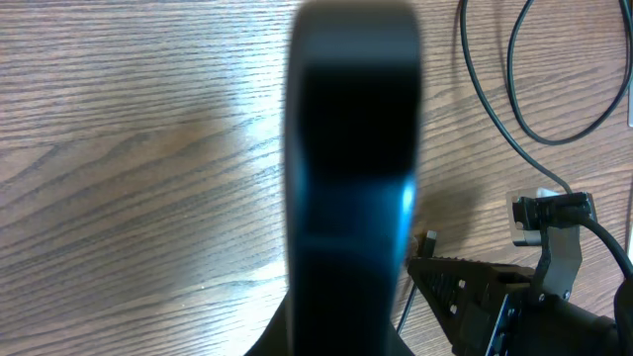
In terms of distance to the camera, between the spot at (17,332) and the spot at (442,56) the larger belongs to the spot at (442,56).
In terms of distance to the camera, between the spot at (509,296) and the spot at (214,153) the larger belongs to the spot at (214,153).
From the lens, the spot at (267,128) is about 25 cm away.
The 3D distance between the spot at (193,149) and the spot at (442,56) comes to 22 cm.
